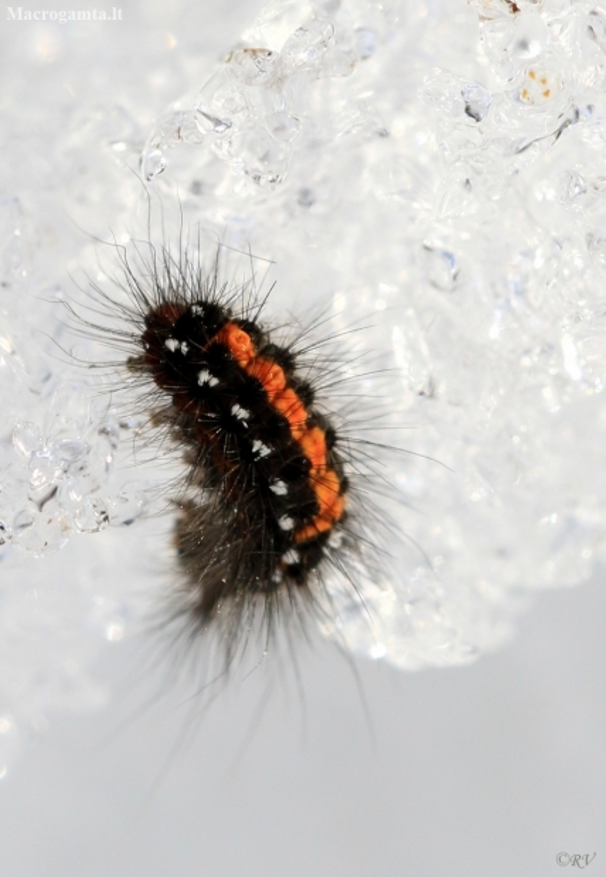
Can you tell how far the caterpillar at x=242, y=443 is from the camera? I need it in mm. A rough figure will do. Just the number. 39
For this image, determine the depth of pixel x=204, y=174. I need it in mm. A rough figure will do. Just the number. 43
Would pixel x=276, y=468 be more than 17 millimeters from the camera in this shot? yes
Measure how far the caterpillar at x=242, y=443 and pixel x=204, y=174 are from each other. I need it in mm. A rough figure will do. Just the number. 9
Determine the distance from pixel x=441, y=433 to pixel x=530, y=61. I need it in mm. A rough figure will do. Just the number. 12
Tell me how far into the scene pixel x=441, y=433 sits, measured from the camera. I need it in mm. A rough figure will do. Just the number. 46
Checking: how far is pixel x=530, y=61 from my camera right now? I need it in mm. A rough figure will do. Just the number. 39
